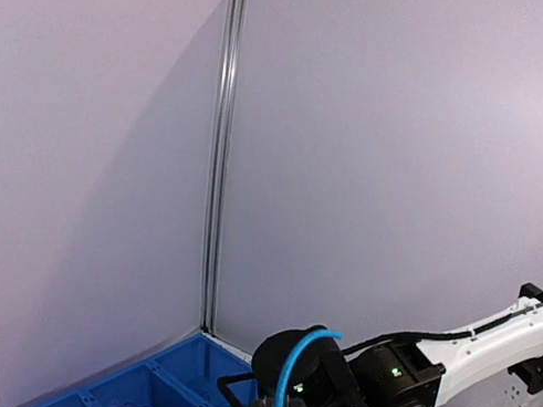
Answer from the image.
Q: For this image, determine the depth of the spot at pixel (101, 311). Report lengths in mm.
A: around 696mm
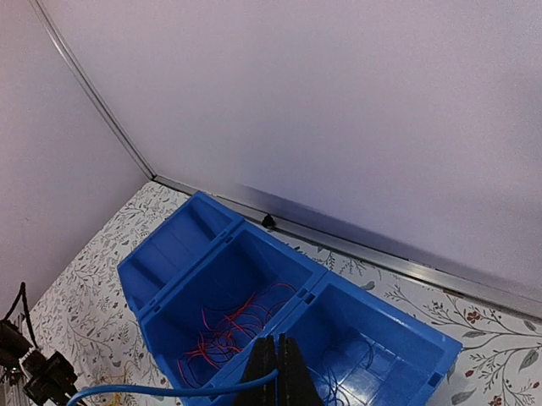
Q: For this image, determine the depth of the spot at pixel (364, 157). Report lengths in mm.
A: around 304mm
